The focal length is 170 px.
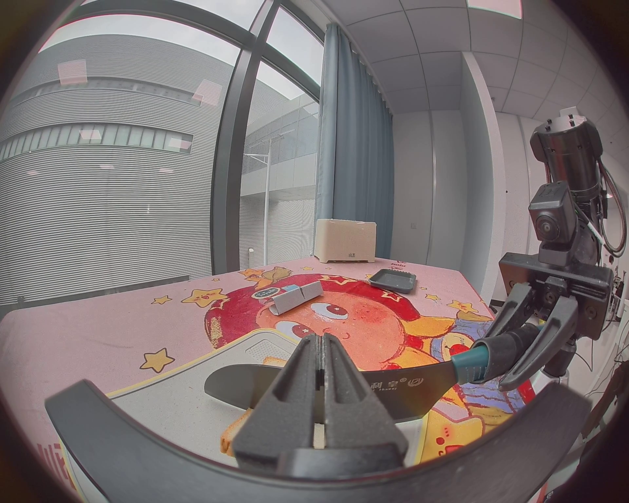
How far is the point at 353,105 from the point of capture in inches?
39.71

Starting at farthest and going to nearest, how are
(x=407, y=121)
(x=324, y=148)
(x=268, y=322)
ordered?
(x=407, y=121), (x=324, y=148), (x=268, y=322)

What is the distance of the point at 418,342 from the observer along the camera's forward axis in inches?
7.25

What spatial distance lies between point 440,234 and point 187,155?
9.560 feet

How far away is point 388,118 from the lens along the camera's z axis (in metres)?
2.125

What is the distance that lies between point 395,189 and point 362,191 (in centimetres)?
133.3

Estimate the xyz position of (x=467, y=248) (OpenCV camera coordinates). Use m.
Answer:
(2.049, -0.027, 1.797)

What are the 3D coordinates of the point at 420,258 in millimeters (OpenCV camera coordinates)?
(1645, 115, 2373)

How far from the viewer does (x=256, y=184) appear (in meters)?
0.904

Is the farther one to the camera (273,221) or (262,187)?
(273,221)

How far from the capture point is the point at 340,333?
0.212 m

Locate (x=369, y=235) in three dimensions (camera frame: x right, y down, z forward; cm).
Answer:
(21.7, -6.0, 64.8)

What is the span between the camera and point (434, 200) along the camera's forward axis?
2.166 metres

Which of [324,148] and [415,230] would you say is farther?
[415,230]

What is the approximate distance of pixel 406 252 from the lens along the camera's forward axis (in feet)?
8.165

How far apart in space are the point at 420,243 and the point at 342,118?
2.139m

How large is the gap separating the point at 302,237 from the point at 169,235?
2.857 ft

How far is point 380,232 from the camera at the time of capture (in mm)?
2083

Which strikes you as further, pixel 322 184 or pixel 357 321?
pixel 322 184

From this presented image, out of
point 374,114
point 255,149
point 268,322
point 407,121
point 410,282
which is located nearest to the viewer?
point 268,322

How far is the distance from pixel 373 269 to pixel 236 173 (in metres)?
0.672

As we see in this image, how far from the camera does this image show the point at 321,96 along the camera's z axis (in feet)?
3.198

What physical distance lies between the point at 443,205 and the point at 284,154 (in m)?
2.362
